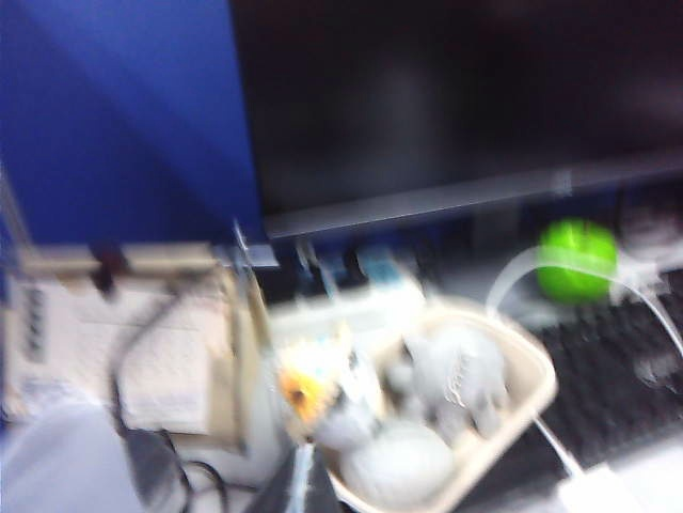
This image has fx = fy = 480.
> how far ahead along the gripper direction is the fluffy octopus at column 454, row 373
Roughly 18.9 centimetres
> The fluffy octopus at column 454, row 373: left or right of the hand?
Right
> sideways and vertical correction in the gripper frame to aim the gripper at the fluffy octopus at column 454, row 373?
Right: 7.8 centimetres; down: 15.1 centimetres
